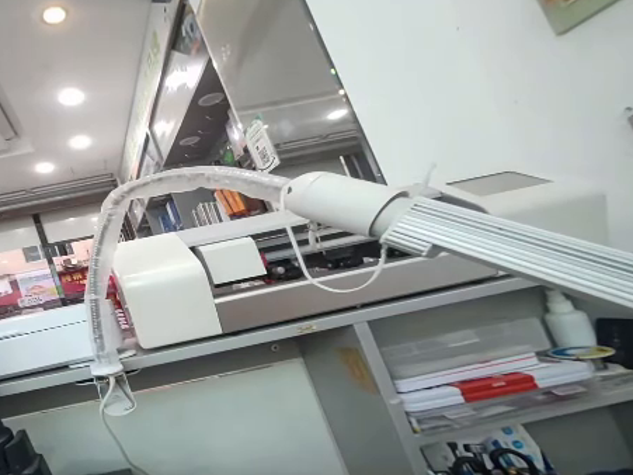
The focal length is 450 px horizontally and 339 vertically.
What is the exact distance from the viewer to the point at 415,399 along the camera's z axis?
540 millimetres

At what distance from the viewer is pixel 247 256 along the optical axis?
1.680 ft

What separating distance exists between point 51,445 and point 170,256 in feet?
1.43

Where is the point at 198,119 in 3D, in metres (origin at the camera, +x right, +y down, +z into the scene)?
(-0.414, -0.585, 1.695)

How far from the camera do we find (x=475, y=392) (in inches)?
22.25

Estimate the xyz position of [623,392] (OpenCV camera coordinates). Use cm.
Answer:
(30.6, 22.7, 65.9)

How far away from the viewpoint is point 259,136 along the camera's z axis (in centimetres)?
117.8

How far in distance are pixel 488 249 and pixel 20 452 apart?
44.0 cm

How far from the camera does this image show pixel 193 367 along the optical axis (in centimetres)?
62.8

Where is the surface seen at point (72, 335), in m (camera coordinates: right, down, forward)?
(-0.238, 0.135, 0.414)

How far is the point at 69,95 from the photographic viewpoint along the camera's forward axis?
244.8 centimetres

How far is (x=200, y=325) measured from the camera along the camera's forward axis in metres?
0.45

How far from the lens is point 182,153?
1.97 m

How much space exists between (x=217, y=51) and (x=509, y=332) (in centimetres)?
107.6

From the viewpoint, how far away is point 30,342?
0.39m

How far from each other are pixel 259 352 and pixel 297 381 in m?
0.08
